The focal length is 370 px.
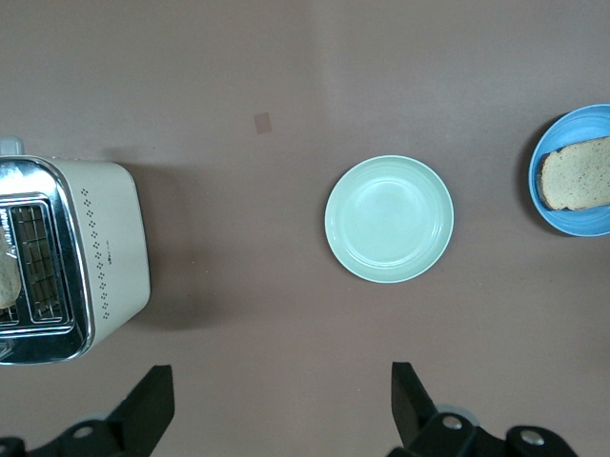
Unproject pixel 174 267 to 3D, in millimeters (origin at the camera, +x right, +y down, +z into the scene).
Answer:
(-220, 57, 609)

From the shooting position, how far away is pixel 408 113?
567 mm

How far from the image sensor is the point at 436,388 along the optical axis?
2.083 ft

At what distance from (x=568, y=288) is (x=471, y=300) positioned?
6.31 inches

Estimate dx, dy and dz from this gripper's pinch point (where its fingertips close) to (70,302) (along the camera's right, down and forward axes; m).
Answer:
(-0.270, 0.020, 0.267)

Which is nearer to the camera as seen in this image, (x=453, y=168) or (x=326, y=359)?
(x=453, y=168)

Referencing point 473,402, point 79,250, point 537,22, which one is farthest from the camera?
point 473,402

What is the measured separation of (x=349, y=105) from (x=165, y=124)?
0.942ft

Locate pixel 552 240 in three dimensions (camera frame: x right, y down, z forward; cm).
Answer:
(39.5, 1.3, 59.2)

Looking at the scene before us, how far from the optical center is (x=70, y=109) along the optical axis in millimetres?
572

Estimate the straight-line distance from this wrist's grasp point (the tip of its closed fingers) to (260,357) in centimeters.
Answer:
49.7

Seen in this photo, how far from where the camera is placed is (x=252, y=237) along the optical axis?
0.599 m

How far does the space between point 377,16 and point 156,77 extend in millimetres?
347

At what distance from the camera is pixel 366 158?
0.578 meters

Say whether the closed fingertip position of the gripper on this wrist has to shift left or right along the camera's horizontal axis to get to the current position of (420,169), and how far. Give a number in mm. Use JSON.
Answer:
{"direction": "right", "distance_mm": 183}

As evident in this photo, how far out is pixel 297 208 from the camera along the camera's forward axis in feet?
1.938

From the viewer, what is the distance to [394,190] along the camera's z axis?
57.7cm

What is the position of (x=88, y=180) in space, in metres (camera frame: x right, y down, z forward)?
(-0.273, -0.065, 0.455)

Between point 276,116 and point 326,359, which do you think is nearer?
point 276,116

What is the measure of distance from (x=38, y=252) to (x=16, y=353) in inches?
5.06

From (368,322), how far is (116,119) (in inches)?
20.44

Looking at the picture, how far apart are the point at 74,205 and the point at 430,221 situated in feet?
1.601

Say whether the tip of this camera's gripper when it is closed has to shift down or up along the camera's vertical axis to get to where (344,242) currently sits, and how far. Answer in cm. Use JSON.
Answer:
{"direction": "up", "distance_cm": 4.7}

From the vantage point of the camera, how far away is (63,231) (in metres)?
0.416

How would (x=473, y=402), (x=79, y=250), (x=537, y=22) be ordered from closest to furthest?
(x=79, y=250) → (x=537, y=22) → (x=473, y=402)

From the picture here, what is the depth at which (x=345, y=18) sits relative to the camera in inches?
21.53
